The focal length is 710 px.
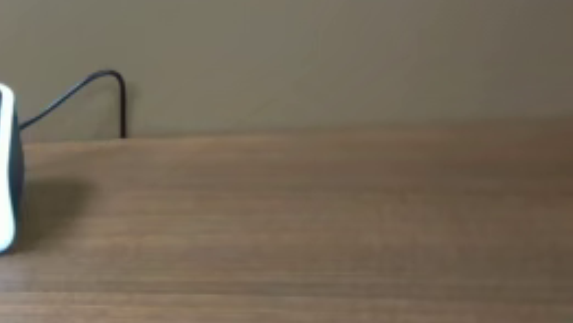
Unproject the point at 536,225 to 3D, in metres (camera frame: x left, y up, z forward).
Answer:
(-0.154, -0.040, 0.491)

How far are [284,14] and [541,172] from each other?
0.225 metres

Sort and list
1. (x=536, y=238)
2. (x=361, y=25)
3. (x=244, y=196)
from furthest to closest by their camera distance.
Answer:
(x=361, y=25), (x=244, y=196), (x=536, y=238)

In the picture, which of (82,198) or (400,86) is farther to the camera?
(400,86)

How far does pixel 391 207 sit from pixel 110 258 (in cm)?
19.5

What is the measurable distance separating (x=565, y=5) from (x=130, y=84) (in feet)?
1.155

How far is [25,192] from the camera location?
54.5 centimetres

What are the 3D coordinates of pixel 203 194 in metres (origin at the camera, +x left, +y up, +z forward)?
(0.064, -0.025, 0.534)

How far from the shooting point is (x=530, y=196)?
523 mm

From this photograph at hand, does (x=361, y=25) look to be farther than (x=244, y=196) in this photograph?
Yes

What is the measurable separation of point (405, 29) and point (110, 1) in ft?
0.792

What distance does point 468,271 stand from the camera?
0.447m

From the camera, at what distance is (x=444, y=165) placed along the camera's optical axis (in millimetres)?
569

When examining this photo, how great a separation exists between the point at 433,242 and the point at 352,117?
19.2 cm

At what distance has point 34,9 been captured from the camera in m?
0.580

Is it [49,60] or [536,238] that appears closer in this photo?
[536,238]

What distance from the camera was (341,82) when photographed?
24.63 inches

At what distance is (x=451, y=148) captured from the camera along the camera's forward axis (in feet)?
1.954

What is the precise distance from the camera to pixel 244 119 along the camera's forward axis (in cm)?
63.8

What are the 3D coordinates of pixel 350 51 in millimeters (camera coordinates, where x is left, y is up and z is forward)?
(-49, 91, 613)

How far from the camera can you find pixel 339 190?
537 millimetres

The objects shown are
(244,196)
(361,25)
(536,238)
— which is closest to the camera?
(536,238)

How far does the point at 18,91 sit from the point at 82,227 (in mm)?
188
